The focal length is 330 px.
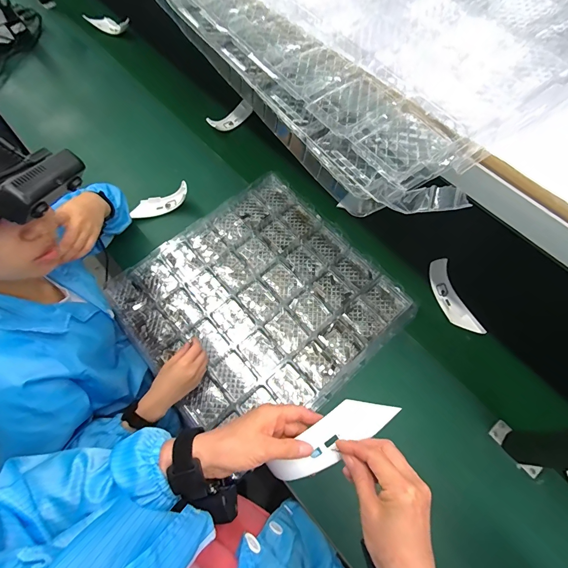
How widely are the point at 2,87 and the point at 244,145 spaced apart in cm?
81.4

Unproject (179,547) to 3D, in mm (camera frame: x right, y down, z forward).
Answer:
(-77, 196, 248)

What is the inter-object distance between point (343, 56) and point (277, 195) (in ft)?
1.577

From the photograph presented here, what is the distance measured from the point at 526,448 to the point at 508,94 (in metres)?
0.583

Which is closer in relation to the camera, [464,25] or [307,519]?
[464,25]

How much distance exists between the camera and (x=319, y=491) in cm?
61.3

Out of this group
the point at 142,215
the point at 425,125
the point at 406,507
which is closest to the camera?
the point at 406,507

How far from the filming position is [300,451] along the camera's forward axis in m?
0.369

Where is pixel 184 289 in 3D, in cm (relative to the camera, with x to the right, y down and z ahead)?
(-22.8, 1.2, 76.1)

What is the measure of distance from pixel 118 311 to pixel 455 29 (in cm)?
75.1

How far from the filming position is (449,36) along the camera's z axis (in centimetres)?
39.9

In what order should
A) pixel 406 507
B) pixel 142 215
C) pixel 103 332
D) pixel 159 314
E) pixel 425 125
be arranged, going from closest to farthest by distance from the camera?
1. pixel 406 507
2. pixel 425 125
3. pixel 103 332
4. pixel 159 314
5. pixel 142 215

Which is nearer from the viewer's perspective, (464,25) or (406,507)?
(406,507)

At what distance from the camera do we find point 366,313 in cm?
73.3

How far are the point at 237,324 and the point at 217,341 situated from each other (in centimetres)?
5.6

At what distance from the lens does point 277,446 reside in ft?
1.177

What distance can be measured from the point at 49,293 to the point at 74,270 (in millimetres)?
65

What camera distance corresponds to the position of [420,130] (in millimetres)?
332

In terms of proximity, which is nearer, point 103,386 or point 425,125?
point 425,125

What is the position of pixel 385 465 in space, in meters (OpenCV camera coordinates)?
(0.097, 0.173, 0.318)

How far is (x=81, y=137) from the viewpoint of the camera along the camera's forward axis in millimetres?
978

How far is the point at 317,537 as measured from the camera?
20.96 inches

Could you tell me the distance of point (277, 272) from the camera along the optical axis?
0.774m
